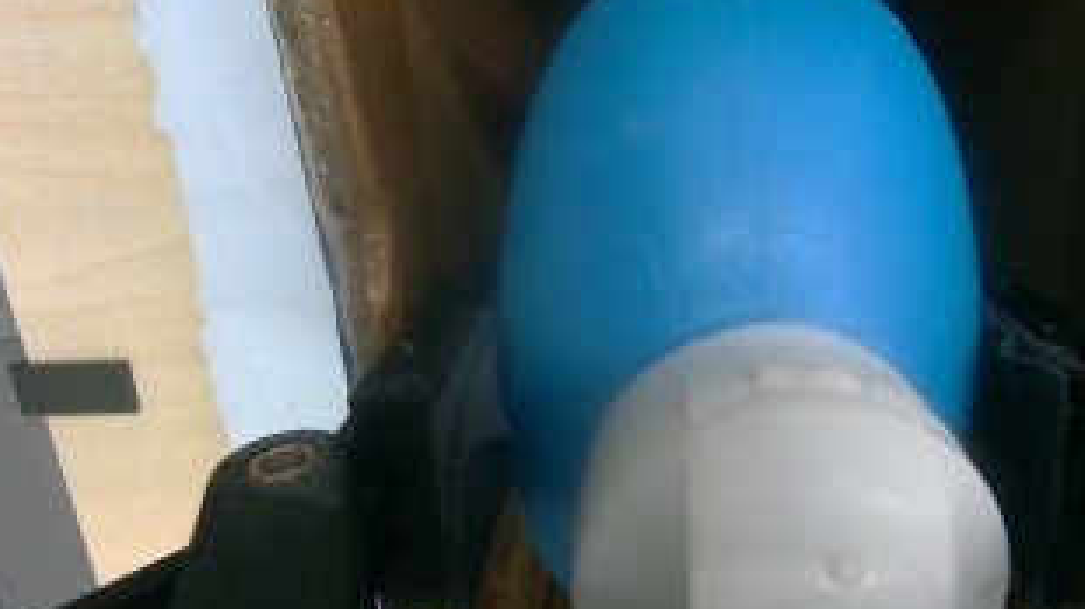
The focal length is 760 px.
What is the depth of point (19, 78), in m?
0.24
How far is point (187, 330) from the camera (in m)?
0.26
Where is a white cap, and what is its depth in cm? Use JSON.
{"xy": [792, 547], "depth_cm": 5.3}
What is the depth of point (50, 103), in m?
0.24
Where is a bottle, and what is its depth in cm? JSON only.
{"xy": [740, 281], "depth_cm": 7.2}
